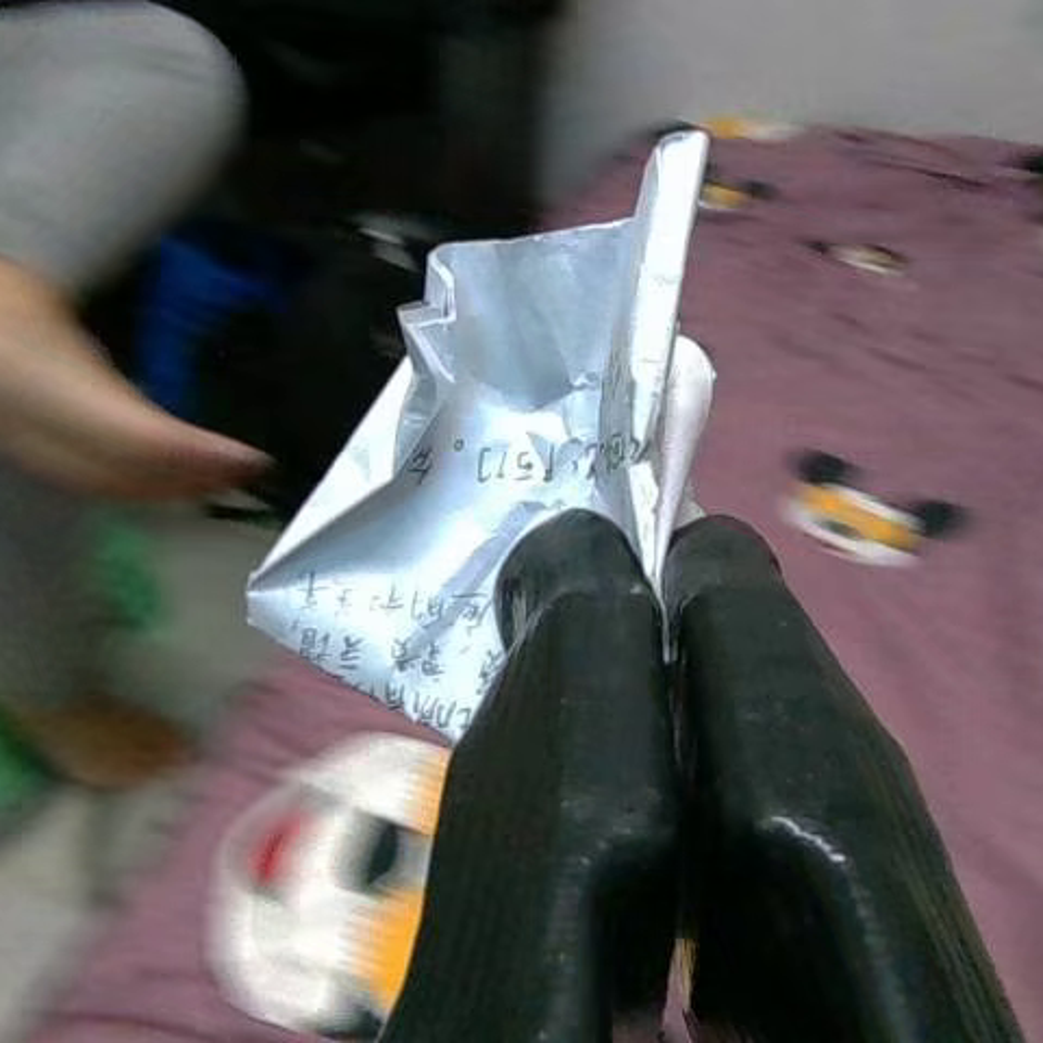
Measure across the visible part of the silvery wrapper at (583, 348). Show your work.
Real size ≈ 8.2 cm
Endpoints: (387, 703), (703, 133)
Size in the image = √((703 - 387)² + (703 - 133)²) = 652 px
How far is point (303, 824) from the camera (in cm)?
46.0
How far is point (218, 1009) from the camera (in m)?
0.391
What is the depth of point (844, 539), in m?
0.629
